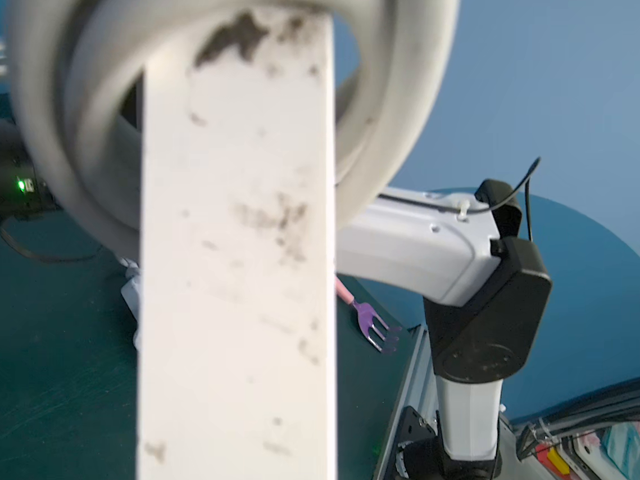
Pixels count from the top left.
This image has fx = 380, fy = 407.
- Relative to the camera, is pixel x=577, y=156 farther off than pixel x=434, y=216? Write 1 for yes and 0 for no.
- 1
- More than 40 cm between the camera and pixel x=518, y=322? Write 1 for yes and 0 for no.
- 0
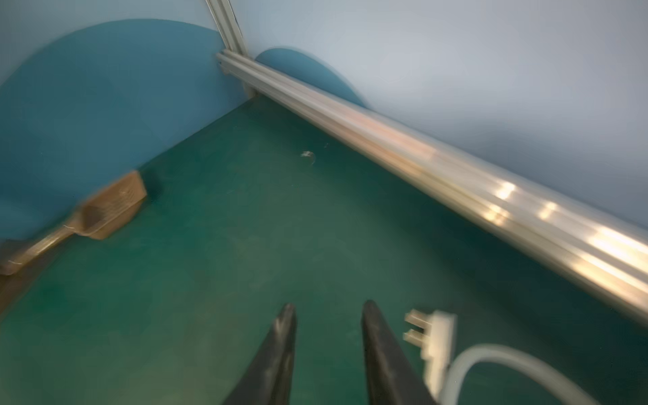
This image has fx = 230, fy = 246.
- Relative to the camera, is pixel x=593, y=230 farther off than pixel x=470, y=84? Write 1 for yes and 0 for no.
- 0
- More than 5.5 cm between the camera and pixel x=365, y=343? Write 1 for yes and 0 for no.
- 1
